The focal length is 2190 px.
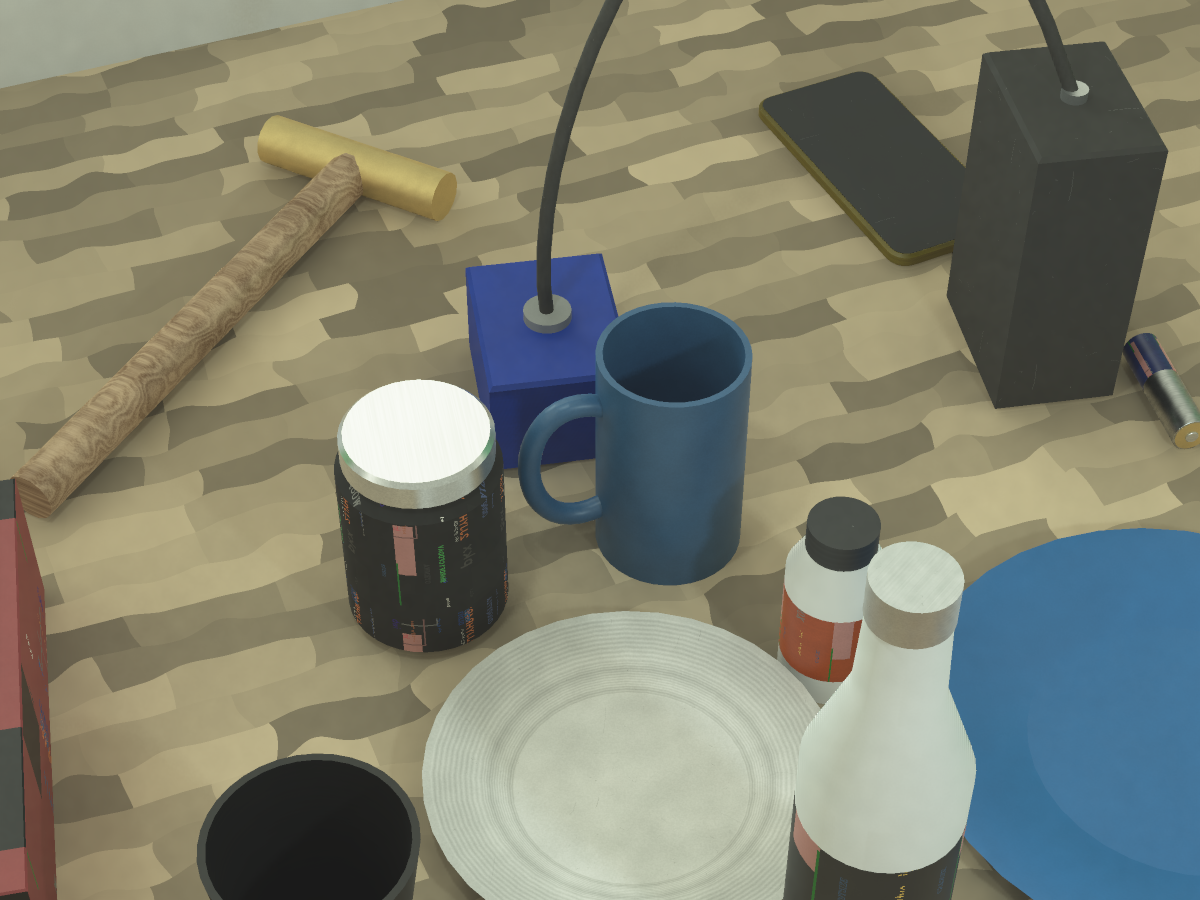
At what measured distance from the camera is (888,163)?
1196mm

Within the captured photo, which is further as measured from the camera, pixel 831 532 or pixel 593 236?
pixel 593 236

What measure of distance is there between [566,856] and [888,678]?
230 millimetres

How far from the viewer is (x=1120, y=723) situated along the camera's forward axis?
92.7 centimetres

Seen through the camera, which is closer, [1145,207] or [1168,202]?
[1145,207]

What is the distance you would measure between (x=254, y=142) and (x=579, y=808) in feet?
1.61

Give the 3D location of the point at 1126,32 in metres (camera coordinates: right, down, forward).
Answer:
(0.312, -0.248, 1.301)

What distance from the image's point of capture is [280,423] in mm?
1062

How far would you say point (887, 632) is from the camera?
680 millimetres

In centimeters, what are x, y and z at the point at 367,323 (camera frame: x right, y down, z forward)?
(-11.8, -6.4, 111.4)

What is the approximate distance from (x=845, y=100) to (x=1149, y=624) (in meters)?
0.40

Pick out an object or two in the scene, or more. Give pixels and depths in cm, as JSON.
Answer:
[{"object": "plate", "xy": [619, 764], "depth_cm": 91.1}, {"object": "hammer", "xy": [233, 292], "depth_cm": 109.5}]

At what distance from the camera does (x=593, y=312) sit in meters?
1.04

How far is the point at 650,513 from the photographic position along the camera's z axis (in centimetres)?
95.6

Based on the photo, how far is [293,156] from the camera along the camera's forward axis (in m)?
1.18

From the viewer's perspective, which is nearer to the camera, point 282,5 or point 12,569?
point 12,569

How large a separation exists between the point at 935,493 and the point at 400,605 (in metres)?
0.27

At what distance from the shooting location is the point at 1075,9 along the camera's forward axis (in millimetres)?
1319
